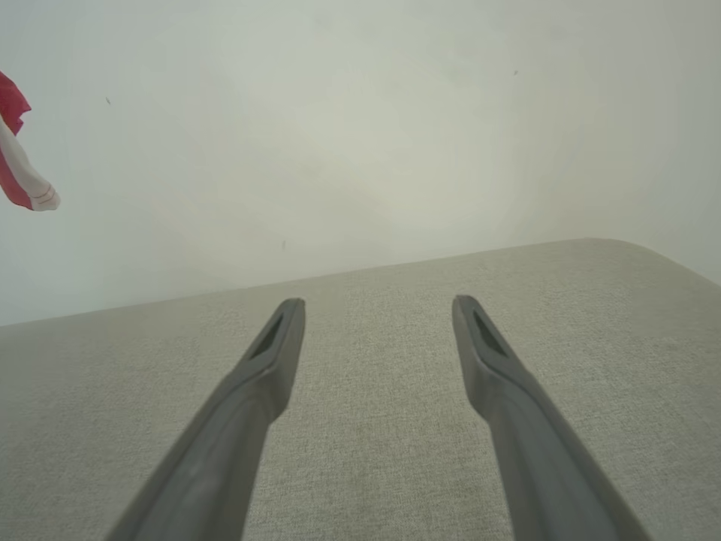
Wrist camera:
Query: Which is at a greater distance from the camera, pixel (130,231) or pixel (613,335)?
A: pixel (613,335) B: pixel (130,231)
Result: B
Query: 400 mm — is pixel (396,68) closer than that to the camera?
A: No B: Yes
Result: A
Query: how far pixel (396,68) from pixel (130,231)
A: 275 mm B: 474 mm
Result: B
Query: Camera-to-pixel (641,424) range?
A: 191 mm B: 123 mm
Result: A
